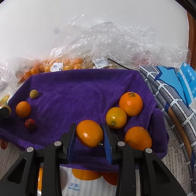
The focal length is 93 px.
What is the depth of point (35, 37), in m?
0.303
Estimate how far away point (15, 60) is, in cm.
24.1
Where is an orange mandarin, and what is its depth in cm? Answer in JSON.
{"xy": [89, 133], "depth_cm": 9.8}
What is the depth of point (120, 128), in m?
0.131
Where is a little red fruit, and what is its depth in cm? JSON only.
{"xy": [30, 124], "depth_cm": 14.5}
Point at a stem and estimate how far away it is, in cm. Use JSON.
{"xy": [132, 94], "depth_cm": 14.3}
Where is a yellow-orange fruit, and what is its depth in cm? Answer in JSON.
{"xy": [116, 118], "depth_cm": 12.7}
